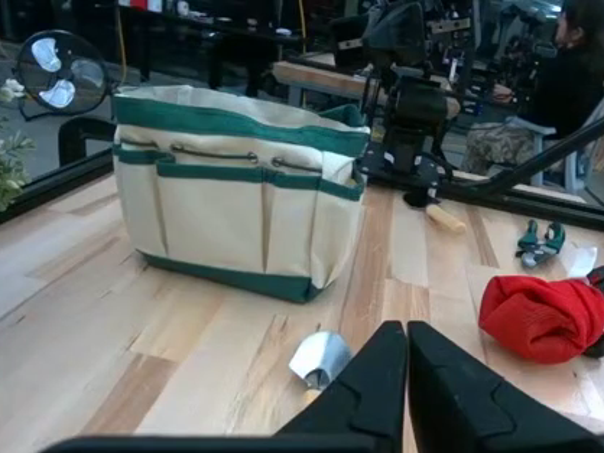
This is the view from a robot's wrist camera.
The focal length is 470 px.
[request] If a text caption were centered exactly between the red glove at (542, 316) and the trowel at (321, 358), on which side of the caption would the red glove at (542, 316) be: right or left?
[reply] Right.
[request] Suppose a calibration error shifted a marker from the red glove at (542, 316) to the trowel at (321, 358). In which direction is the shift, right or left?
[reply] Left.
